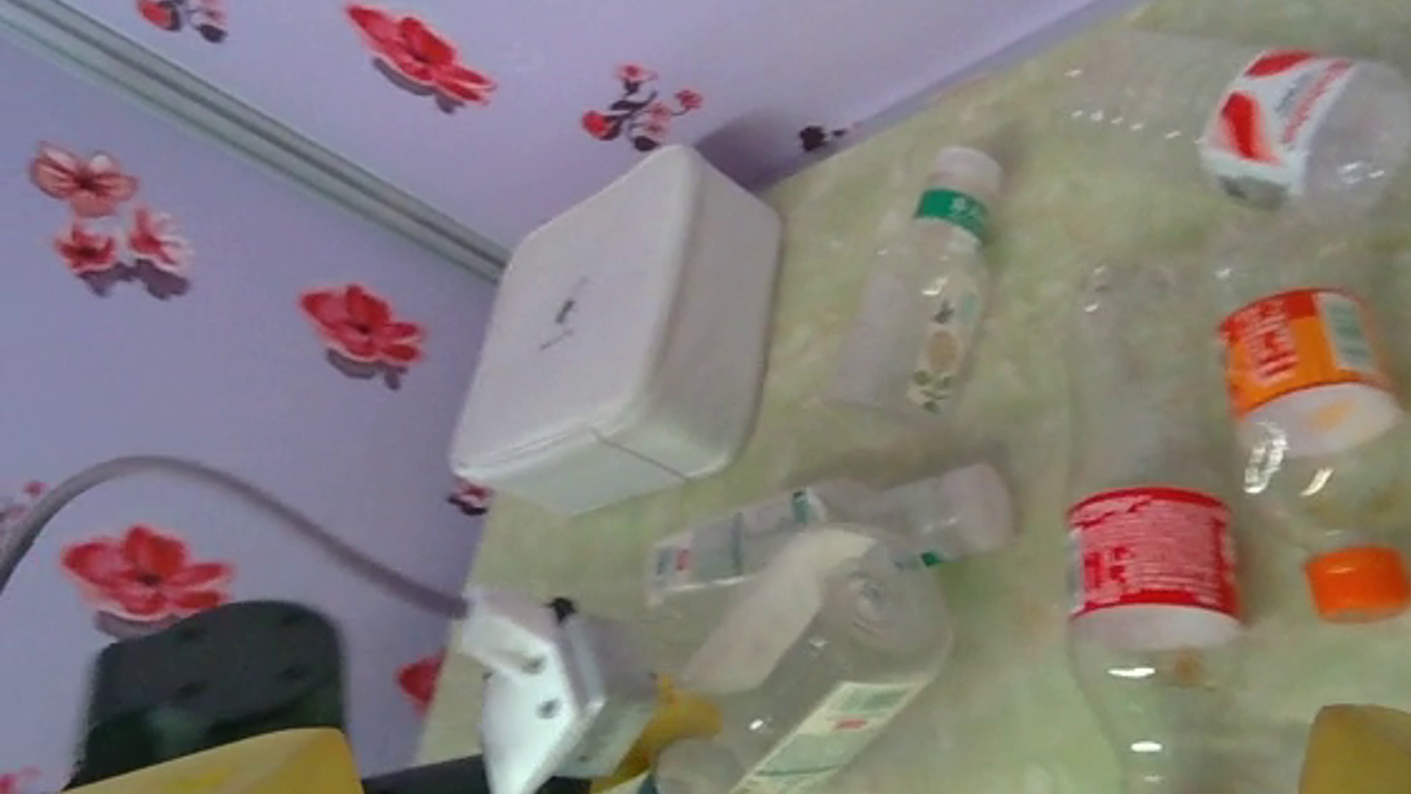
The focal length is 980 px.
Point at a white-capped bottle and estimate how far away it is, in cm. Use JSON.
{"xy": [912, 337], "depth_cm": 51.2}
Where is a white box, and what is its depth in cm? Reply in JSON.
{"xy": [628, 337], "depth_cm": 62.8}
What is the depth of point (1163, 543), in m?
0.356
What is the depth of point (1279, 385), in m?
0.344
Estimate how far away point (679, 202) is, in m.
0.660
